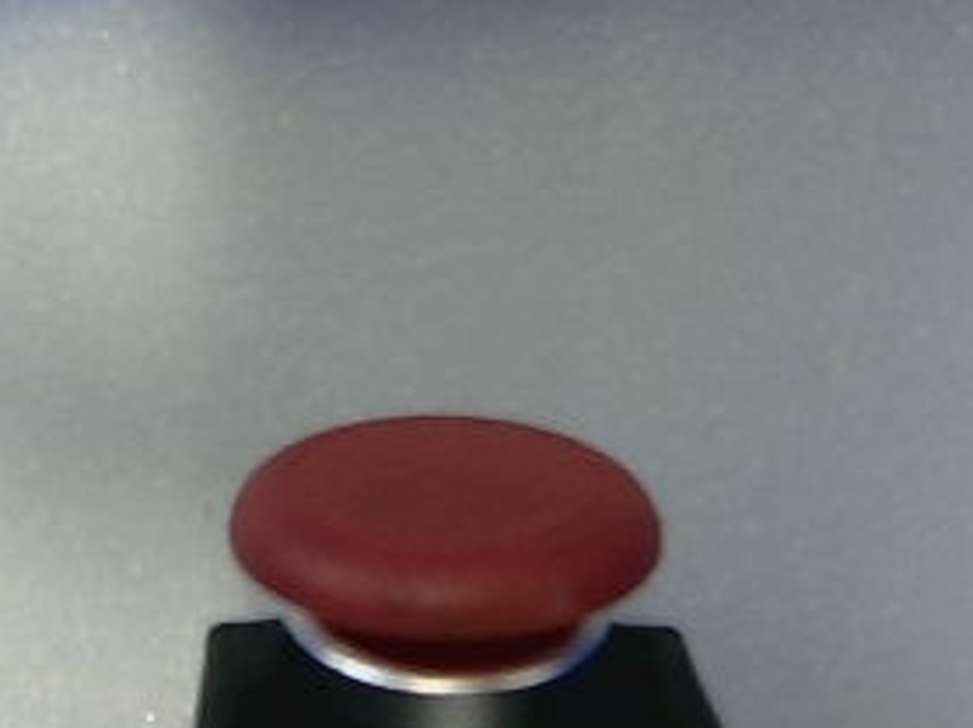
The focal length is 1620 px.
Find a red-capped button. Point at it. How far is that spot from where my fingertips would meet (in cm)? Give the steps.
Where the fingertips would meet: at (467, 721), depth ≈ 16.0 cm
Red-capped button: at (439, 537), depth ≈ 13.2 cm
Ahead = object depth − fingertip depth = 13.2 − 16.0 = -2.8 cm
Right of the fingertips ≈ -0.4 cm
Down from the fingertips ≈ -2.5 cm
Distance = √(ahead² + right² + down²) = √((-2.8)² + (-0.4)² + (-2.5)²) = 3.8 cm
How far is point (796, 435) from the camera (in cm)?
18.6
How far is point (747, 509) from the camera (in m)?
0.187
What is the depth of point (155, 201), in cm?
18.6
